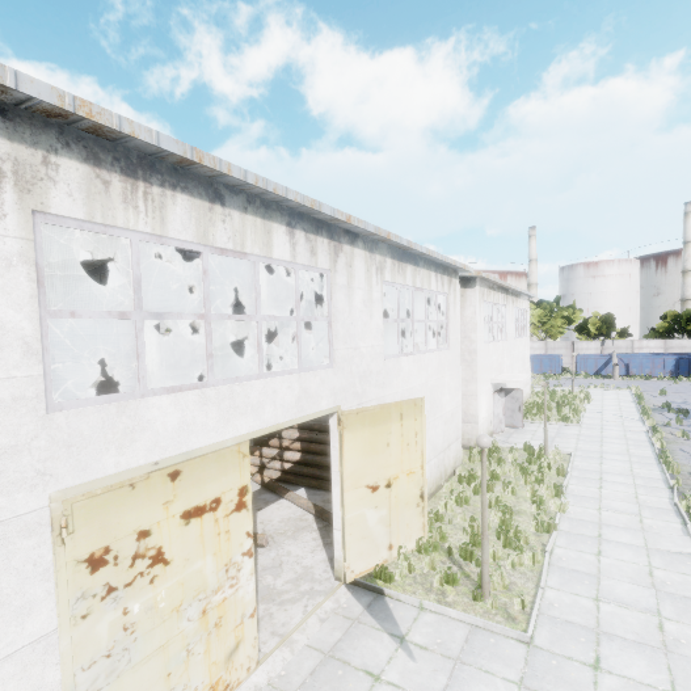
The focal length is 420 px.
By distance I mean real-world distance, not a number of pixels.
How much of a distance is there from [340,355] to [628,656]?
24.2ft

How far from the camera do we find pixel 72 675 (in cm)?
439

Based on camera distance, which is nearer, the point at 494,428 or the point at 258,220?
the point at 258,220

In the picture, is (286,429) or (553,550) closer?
(553,550)

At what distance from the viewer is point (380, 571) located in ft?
30.8

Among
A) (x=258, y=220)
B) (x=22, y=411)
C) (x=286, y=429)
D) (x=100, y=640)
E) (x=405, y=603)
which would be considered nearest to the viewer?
(x=22, y=411)

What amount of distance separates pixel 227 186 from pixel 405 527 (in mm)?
8614

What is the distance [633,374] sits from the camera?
44.6 meters

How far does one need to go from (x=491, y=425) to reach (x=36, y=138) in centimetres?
2133

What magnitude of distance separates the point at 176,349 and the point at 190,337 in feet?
3.85

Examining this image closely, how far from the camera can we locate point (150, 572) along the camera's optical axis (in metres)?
5.20

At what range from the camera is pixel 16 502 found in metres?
4.03

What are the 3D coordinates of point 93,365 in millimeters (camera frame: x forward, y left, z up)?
(20281, 12368, -991)

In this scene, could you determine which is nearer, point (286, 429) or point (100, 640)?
point (100, 640)

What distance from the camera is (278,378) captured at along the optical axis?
293 inches

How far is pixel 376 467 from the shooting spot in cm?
970

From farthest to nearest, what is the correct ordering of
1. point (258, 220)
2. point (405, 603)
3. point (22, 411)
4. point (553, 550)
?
point (553, 550) → point (405, 603) → point (258, 220) → point (22, 411)

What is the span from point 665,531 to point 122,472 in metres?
13.5

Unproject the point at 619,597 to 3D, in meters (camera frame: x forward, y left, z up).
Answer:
(8.64, -5.64, -5.20)

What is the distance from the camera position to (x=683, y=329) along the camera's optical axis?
50.3m

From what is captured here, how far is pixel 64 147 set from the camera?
4.51m

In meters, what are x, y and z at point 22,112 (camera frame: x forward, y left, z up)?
(4.18, 3.22, 2.32)

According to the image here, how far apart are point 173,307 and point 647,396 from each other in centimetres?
3493
